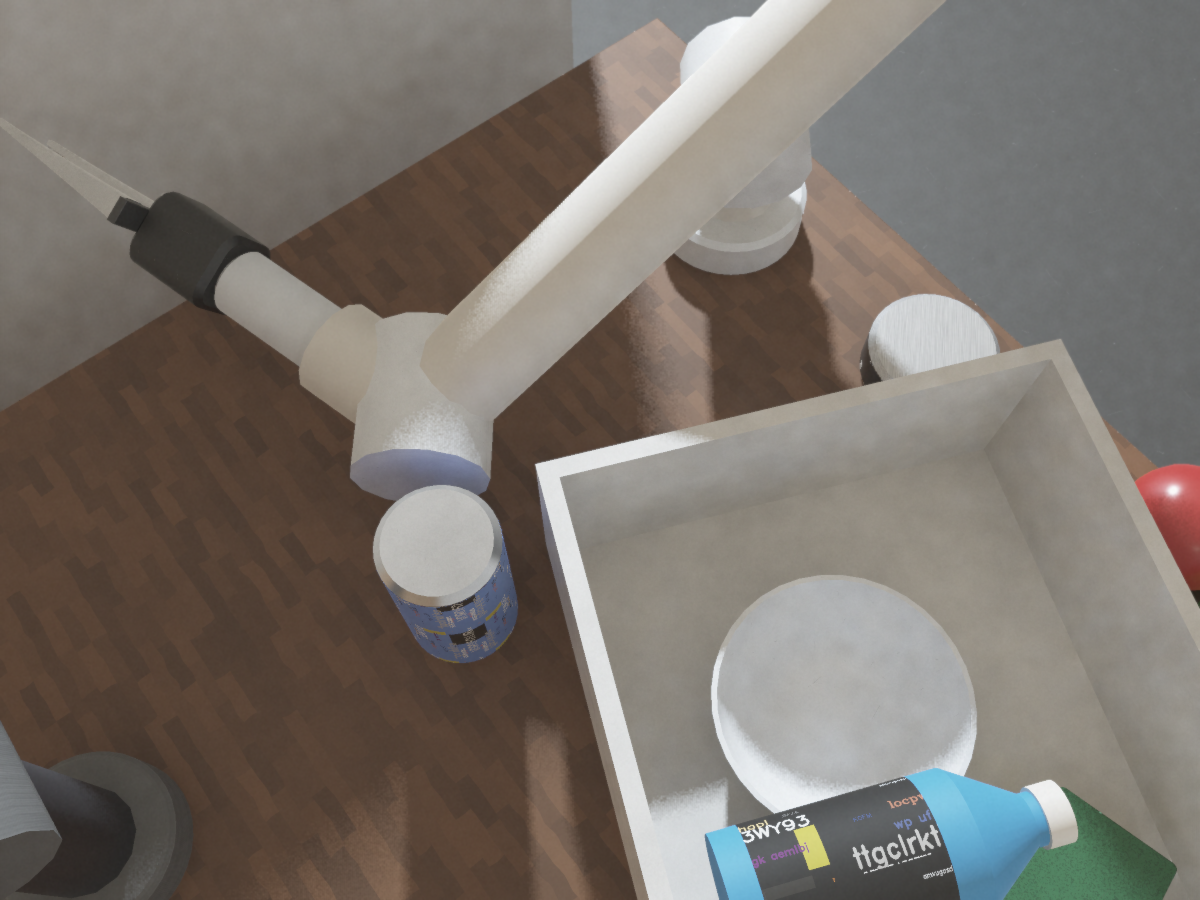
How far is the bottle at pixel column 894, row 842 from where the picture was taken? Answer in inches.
19.5 inches.

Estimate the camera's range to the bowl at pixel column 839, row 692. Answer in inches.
25.0 inches.

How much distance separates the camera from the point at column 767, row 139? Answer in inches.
21.6 inches.

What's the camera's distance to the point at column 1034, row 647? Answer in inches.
25.6 inches.

